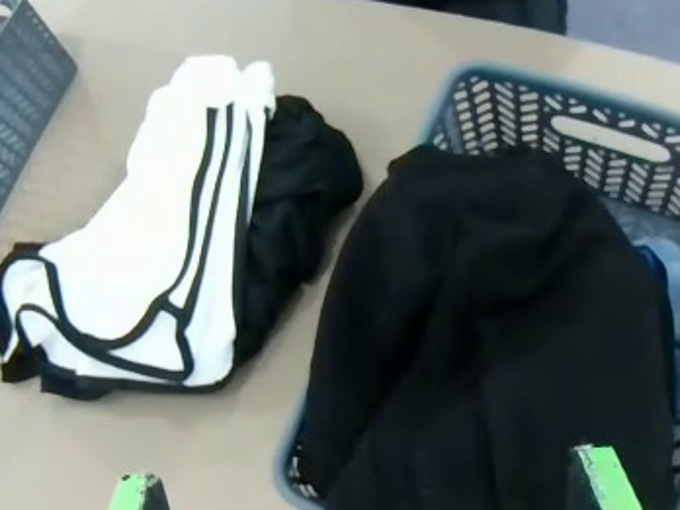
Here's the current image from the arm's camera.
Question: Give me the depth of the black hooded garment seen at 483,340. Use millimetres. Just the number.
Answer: 342

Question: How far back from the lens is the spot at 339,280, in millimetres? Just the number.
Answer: 379

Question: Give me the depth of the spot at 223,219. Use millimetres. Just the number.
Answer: 523

